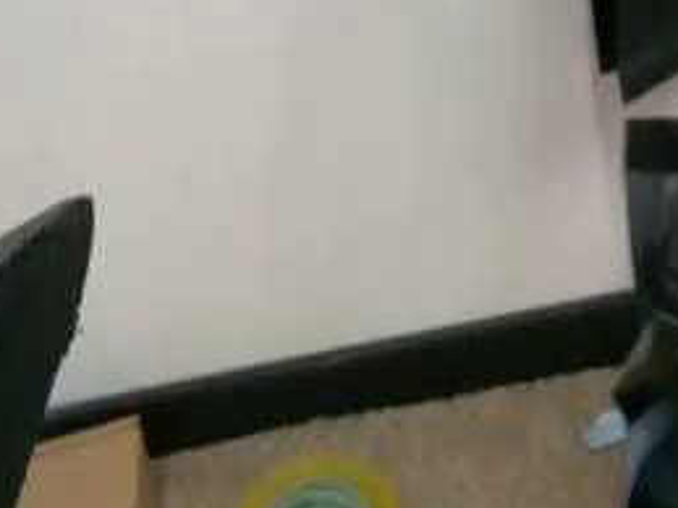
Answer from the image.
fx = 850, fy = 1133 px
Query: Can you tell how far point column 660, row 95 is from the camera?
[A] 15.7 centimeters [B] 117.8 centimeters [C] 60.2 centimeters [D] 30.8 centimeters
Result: C
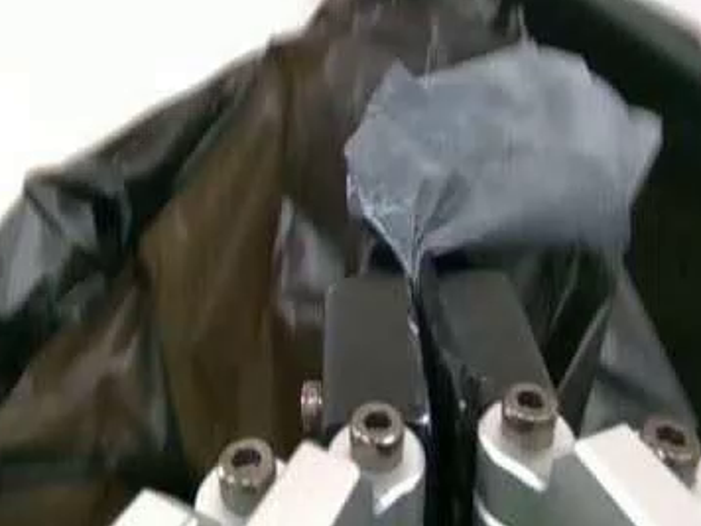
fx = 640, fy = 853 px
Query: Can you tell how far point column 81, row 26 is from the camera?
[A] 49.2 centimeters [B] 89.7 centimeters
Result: A
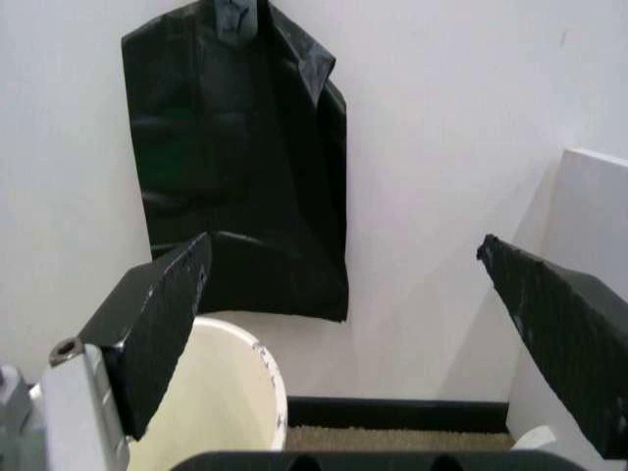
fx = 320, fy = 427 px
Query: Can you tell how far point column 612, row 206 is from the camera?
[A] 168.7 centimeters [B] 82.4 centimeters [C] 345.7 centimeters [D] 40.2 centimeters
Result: D
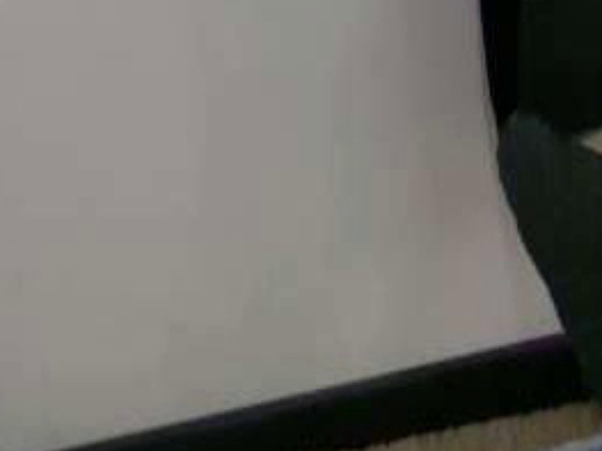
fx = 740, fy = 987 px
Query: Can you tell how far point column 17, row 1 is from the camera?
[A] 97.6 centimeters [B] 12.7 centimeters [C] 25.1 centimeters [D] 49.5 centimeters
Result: D
